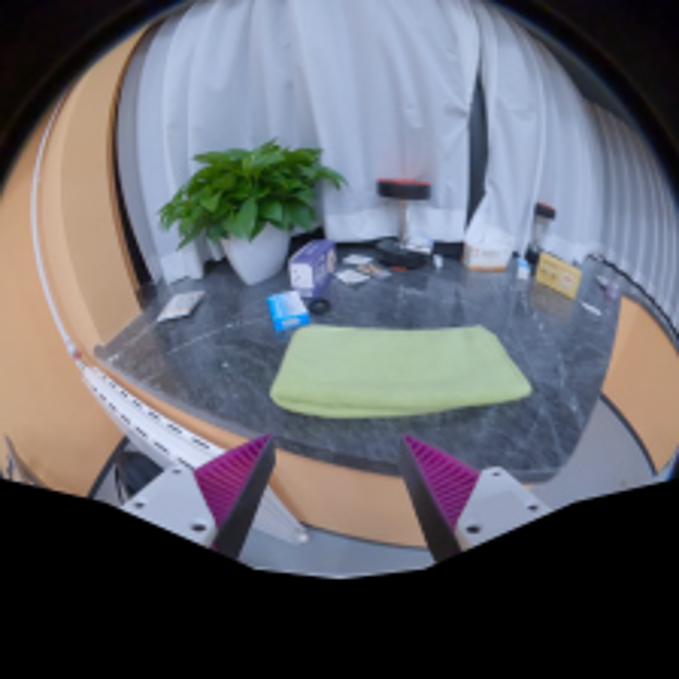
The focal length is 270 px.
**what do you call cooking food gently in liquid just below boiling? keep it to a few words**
simmering

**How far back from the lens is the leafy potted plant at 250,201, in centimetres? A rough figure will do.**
50 cm.

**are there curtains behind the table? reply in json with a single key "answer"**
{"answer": "yes"}

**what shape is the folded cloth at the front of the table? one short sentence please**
it's roughly a rectangle with rounded corners.

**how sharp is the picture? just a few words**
a bit soft and blurry

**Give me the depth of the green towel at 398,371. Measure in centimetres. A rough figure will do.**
39 cm.

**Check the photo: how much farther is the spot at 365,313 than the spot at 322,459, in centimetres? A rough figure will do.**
24 cm.

